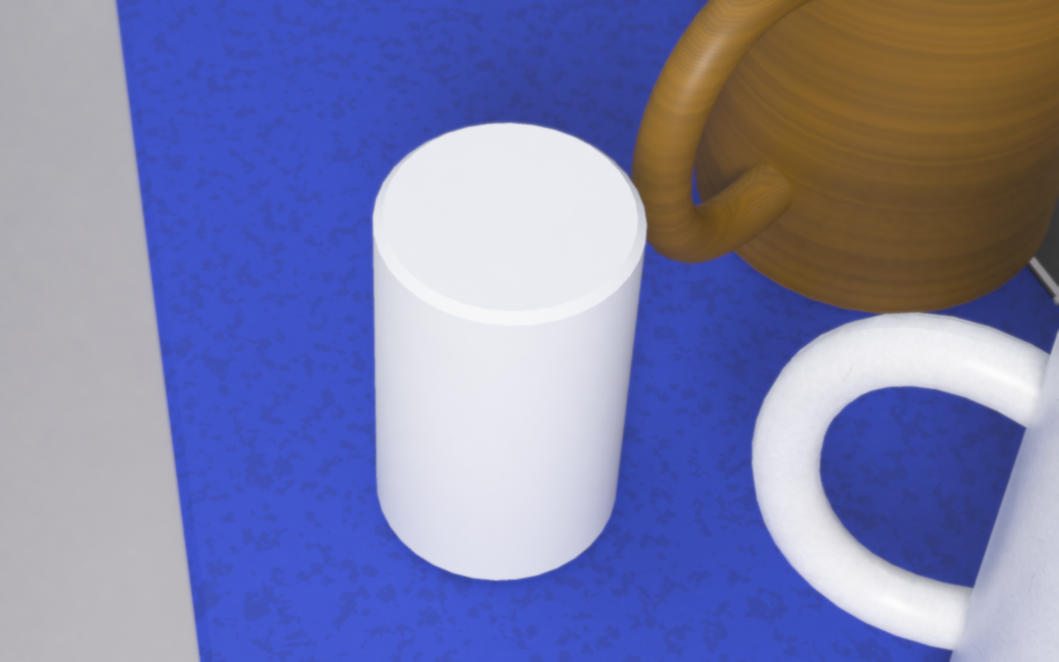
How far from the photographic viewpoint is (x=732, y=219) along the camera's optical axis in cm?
41.0

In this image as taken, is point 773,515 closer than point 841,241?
Yes

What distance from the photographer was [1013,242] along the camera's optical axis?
0.43 metres

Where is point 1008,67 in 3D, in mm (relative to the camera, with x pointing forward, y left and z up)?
(387, -78, 43)

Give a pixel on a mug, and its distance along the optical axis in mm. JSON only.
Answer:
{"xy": [858, 146], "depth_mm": 402}

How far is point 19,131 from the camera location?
135.6 centimetres

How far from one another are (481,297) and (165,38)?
15.4 cm

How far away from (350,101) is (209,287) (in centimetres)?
5.4

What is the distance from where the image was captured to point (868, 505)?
406mm

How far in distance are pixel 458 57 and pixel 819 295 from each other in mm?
91

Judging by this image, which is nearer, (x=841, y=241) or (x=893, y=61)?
(x=893, y=61)

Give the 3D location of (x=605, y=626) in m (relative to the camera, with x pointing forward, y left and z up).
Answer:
(0.388, -0.012, -0.048)

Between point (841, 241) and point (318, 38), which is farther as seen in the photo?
point (318, 38)

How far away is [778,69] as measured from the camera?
0.40 metres

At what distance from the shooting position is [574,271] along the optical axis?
1.137ft

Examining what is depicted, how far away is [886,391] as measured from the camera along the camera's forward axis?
0.42 metres

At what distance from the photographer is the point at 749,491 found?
1.334ft

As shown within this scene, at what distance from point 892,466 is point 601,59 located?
0.361 feet
